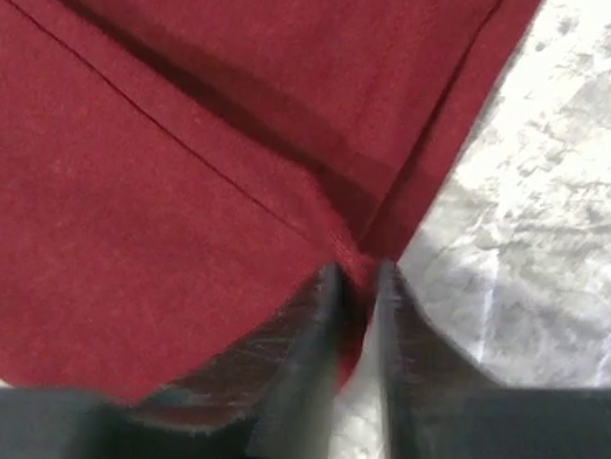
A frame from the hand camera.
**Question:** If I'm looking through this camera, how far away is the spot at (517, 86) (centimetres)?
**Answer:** 15.7 cm

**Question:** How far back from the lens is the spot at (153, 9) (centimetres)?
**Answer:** 17.8 cm

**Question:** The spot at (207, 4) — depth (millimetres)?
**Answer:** 173 mm

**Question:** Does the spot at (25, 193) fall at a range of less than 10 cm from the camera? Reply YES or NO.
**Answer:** NO

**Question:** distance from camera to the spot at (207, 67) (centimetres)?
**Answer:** 17.7 cm

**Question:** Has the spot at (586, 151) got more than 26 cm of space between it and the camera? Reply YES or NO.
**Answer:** NO

